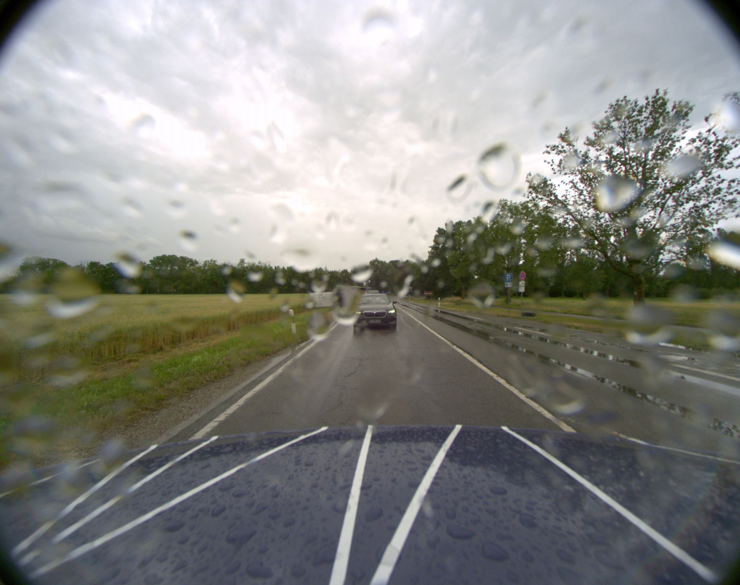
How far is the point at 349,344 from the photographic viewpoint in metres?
8.53

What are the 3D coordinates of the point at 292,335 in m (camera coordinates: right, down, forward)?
(-2.69, 1.38, 8.90)

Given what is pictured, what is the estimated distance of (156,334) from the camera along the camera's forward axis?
8.47m

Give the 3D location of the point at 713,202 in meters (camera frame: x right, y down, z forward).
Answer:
(18.79, -5.10, 14.25)

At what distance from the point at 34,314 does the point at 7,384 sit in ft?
43.5

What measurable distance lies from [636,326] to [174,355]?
65.3 ft

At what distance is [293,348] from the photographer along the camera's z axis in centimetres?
800

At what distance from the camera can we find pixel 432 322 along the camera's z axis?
45.6 ft

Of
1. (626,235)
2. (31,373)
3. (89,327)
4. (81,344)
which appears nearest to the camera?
(31,373)

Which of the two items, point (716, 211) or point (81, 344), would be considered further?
point (716, 211)

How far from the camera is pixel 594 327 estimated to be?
43.1 feet

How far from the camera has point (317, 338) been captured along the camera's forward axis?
9.87 metres

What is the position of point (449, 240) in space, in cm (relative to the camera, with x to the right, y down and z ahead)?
(1247, -868, 4161)

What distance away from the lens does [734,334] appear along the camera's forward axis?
1111cm

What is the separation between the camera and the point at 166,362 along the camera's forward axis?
6.90m

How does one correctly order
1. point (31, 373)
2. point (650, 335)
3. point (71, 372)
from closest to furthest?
point (31, 373) → point (71, 372) → point (650, 335)

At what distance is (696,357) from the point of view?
701cm

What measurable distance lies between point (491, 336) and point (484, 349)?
2524mm

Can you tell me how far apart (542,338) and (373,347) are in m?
6.23

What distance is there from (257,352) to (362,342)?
328 centimetres

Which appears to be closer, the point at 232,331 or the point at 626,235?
the point at 232,331

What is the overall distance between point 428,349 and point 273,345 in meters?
4.50
